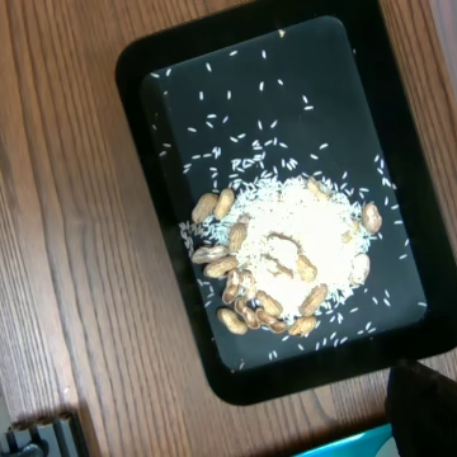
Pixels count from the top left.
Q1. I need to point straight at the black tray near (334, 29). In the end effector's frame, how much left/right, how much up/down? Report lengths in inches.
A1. Move the gripper 4.3 inches to the right and 2.8 inches up.

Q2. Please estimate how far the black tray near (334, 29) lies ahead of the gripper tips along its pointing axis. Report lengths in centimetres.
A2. Looks like 28.0 centimetres.

